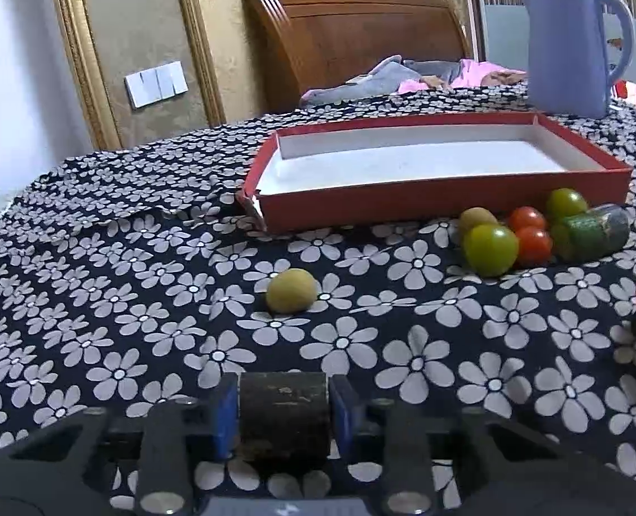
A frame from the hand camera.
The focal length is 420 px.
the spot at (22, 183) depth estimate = 31.9in.
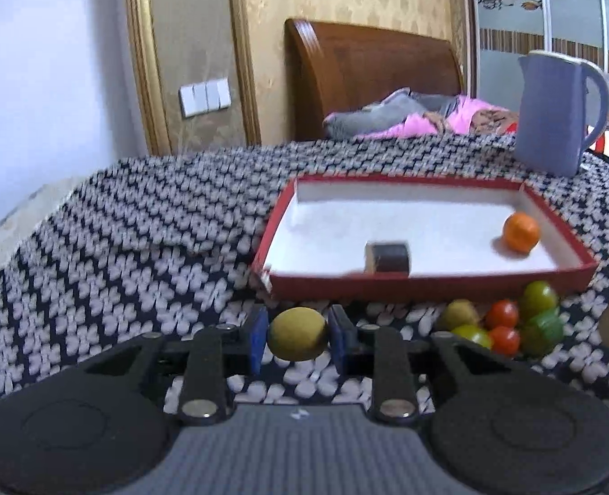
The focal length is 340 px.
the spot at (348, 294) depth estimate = 10.3in.
